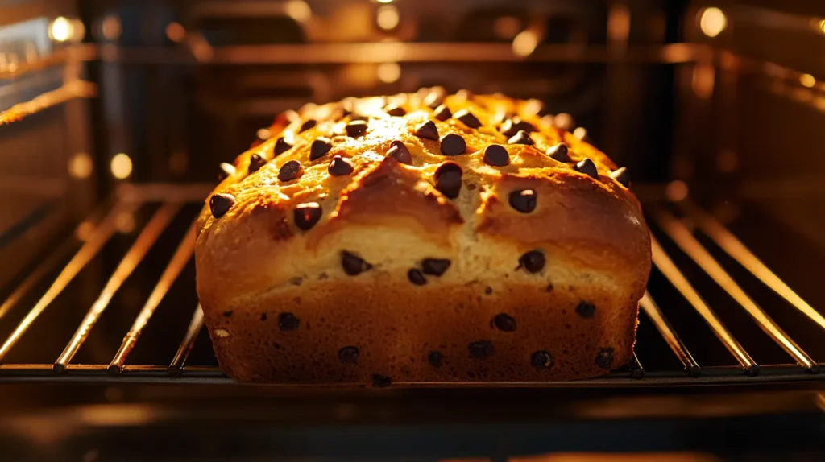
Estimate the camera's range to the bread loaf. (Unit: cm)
32.4 centimetres
